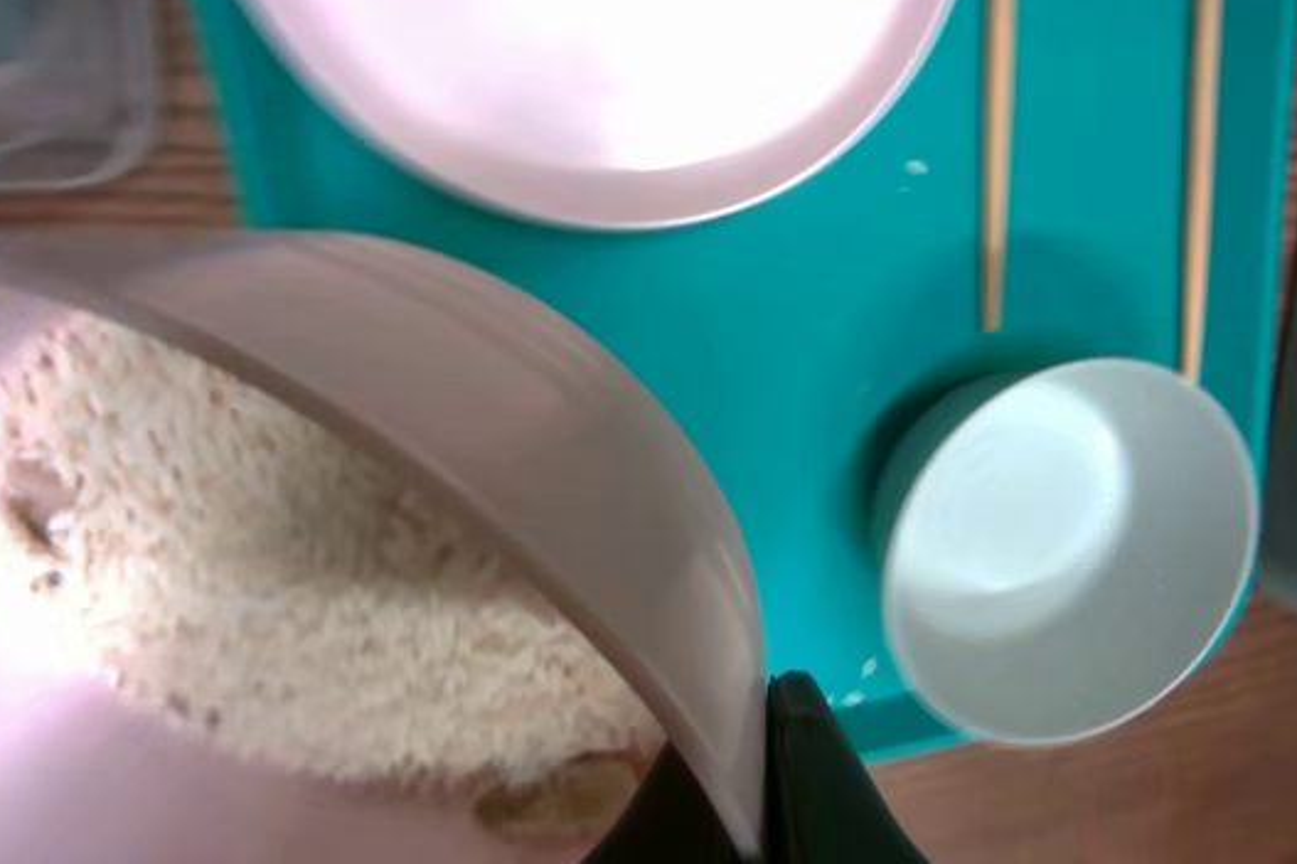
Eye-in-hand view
- Tell me the width of the white bowl at [1066, 520] in the real world. No need to be exact.
- 4 inches
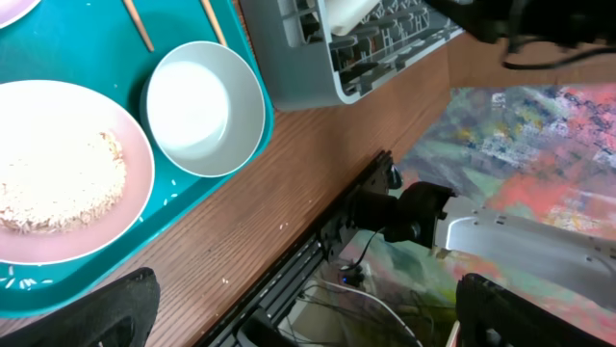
- Tell me the width of the bowl at [202, 96] in the real world. No need to be exact.
- 5 inches
